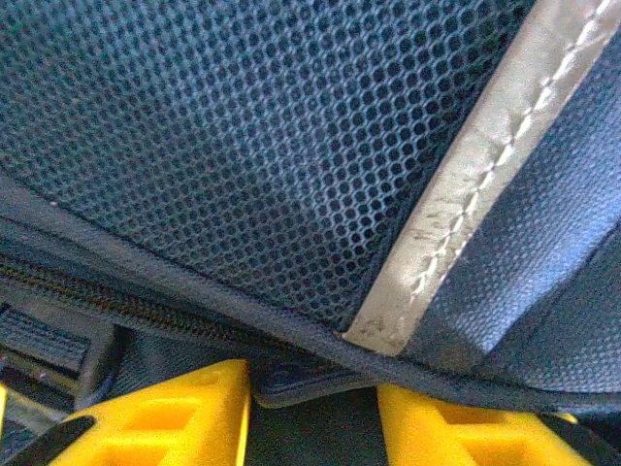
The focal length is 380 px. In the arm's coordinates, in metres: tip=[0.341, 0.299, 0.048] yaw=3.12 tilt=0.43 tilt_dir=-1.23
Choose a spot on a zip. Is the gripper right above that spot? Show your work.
Zip: pixel (136, 306)
Spot straight below the gripper: (316, 376)
Gap right in the picture ≈ -0.038 m
Gap up in the picture ≈ 0.019 m
Picture right, in the arm's axes = (cos(yaw), sin(yaw)) = (cos(3.12), sin(3.12)) = (-1.000, 0.022)
Picture up, in the arm's axes = (-sin(yaw), cos(yaw)) = (-0.022, -1.000)
Move = gap right * picture right + gap up * picture up = -0.038 * (-1.000, 0.022) + 0.019 * (-0.022, -1.000) = (0.038, -0.020) m
Goal = tip + move = (0.341, 0.299) + (0.038, -0.020) = (0.379, 0.279) m
Length of the move = sqrt(0.038^2 + (-0.020)^2) = 0.043 m
Lined up (within 0.02 m)? 0.043 >= 0.02, so no
